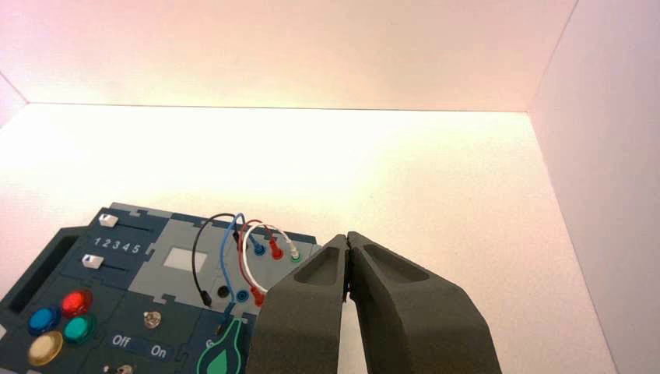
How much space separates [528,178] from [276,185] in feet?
1.35

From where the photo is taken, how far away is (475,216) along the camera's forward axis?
0.49 metres

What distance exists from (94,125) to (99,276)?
18.58 inches

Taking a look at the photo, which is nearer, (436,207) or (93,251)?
(93,251)

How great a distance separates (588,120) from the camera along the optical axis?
1.419 ft

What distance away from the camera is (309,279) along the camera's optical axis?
0.09 metres

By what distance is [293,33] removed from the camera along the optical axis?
565 mm

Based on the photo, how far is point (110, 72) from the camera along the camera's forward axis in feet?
2.24

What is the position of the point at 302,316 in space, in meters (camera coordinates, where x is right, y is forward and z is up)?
(-0.005, 0.072, -0.028)

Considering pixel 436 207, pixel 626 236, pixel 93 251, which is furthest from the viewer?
pixel 436 207

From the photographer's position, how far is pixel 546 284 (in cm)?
42.5

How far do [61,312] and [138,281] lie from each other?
82 millimetres

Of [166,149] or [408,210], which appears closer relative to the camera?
[408,210]

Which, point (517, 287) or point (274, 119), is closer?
point (517, 287)

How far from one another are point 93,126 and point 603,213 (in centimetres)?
91.7

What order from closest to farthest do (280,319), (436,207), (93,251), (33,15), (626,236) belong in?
(280,319), (626,236), (93,251), (436,207), (33,15)

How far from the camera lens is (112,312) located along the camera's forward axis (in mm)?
363

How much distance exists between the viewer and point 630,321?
347 millimetres

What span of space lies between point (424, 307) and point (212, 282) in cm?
34.6

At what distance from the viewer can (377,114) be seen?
0.66m

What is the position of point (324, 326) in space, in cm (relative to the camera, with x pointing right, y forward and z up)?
(0.0, 7.0, -2.9)

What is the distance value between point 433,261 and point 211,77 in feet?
1.75

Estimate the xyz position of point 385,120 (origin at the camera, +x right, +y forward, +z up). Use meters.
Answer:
(0.118, 0.644, 0.133)
